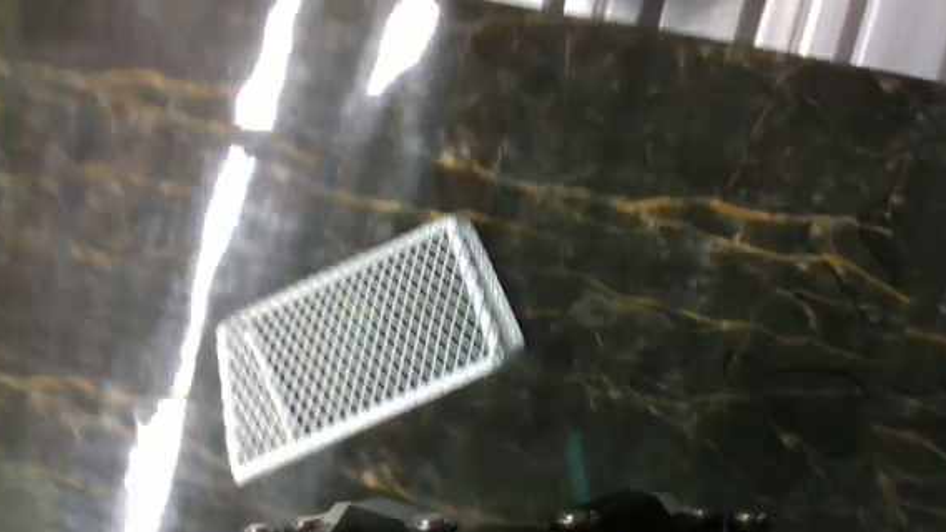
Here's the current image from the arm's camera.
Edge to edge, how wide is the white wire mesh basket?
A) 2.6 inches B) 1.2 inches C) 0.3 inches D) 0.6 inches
A)
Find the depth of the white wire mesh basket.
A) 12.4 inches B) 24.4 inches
A)
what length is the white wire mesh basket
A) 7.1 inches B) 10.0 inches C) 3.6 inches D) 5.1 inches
D)
